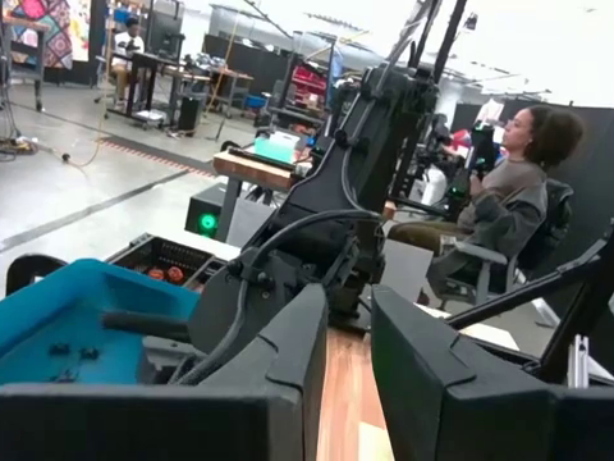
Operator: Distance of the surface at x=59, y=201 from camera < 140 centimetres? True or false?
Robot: False
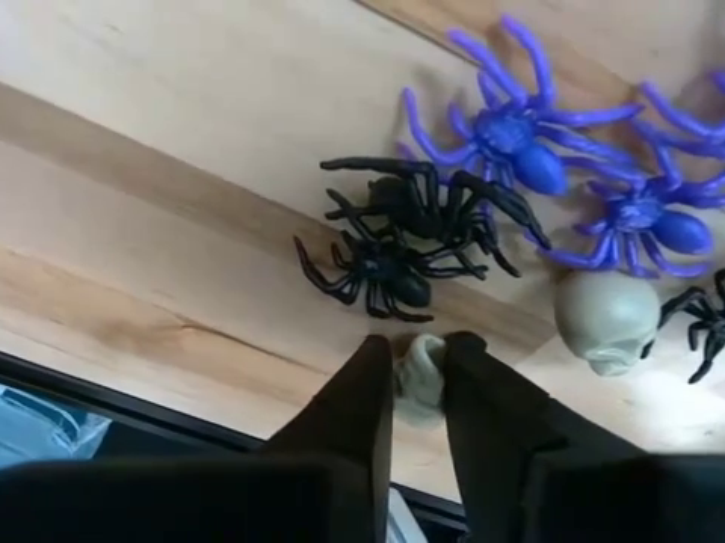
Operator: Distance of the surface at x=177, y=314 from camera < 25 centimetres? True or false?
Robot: True
